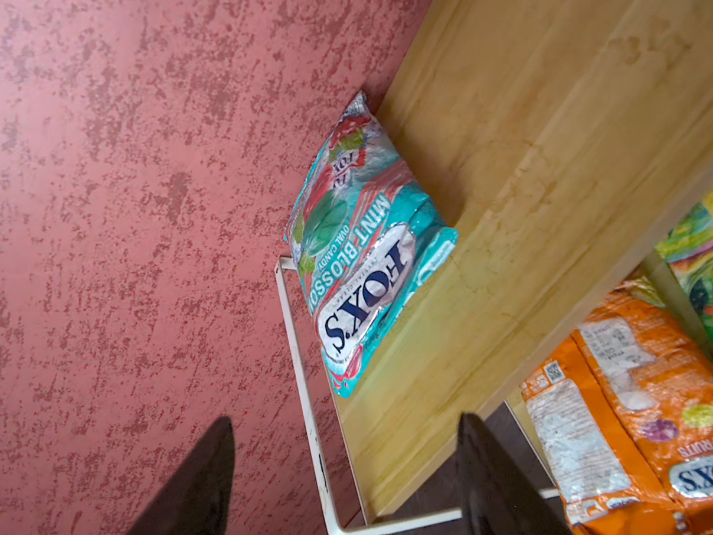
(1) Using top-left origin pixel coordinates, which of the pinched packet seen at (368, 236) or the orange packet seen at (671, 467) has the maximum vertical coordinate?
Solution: the orange packet
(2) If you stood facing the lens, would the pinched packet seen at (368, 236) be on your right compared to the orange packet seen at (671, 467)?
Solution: yes
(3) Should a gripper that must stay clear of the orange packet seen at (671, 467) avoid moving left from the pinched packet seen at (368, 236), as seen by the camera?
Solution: no
